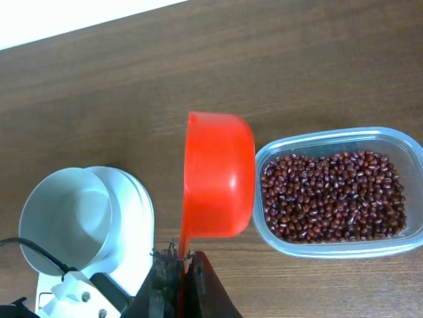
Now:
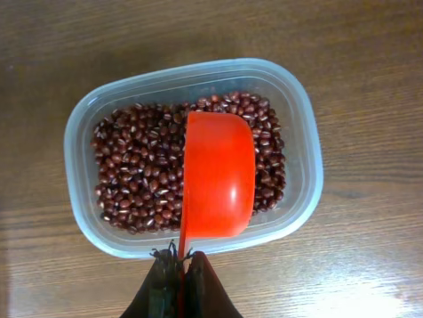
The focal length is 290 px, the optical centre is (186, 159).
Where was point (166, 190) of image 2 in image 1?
[315, 212]
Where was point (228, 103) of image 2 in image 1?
[356, 158]
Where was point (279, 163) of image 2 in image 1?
[400, 202]
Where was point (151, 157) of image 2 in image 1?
[302, 190]
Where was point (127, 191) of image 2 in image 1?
[284, 212]
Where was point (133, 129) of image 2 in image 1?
[289, 171]
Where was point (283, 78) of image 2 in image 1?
[404, 140]
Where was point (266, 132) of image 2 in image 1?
[388, 178]
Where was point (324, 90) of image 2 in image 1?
out of view
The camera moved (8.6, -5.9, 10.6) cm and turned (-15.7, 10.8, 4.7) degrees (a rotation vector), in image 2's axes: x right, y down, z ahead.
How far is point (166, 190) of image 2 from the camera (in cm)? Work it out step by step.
Same point in image 1: (315, 212)
Lens distortion: small
Without the rotation = (315, 212) rotated by (15.7, -10.8, -4.7) degrees = (253, 123)
Parallax in x = 253 - 166 = 87 px
Pixels from centre = 253 - 186 = 67 px
Depth = (focal length · move right - pixels from centre · move ahead) / parallax = (290 · 8.6 - 67 · 10.6) / 87 = (2494 - 710.2) / 87 = 1783.8 / 87 = 20.5 cm
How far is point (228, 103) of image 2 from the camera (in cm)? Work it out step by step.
Same point in image 1: (356, 158)
Lens distortion: small
Without the rotation = (356, 158) rotated by (15.7, -10.8, -4.7) degrees = (291, 68)
Parallax in x = 291 - 228 = 63 px
Pixels from centre = 291 - 186 = 105 px
Depth = (focal length · move right - pixels from centre · move ahead) / parallax = (290 · 8.6 - 105 · 10.6) / 63 = (2494 - 1113) / 63 = 1381 / 63 = 21.9 cm
